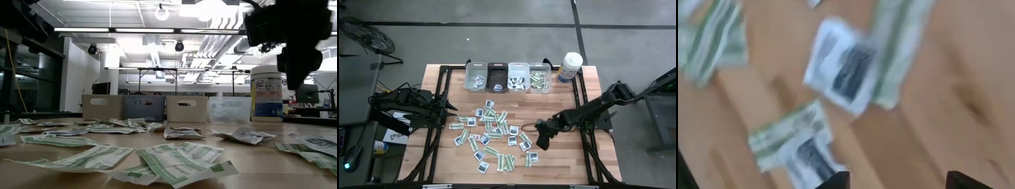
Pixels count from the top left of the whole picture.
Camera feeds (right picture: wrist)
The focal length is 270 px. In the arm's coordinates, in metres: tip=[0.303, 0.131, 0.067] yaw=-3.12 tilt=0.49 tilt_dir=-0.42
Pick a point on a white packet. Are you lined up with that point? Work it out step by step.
White packet: pixel (842, 67)
Going straight down, the gripper lands at: (941, 148)
Error right in the image ≈ -0.068 m
Error up in the image ≈ 0.051 m
Image right, in the arm's axes = (cos(yaw), sin(yaw)) = (cos(-3.12), sin(-3.12)) = (-1.000, -0.022)
Image up, in the arm's axes = (-sin(yaw), cos(yaw)) = (0.022, -1.000)
Move = error right · image right + error up · image up = -0.068 · (-1.000, -0.022) + 0.051 · (0.022, -1.000) = (0.069, -0.050) m
Goal = tip + move = (0.303, 0.131) + (0.069, -0.050) = (0.372, 0.081) m
Length of the move = √(0.069² + (-0.050)²) = 0.085 m
Lined up (within 0.02 m)? 0.085 ≥ 0.02, so no
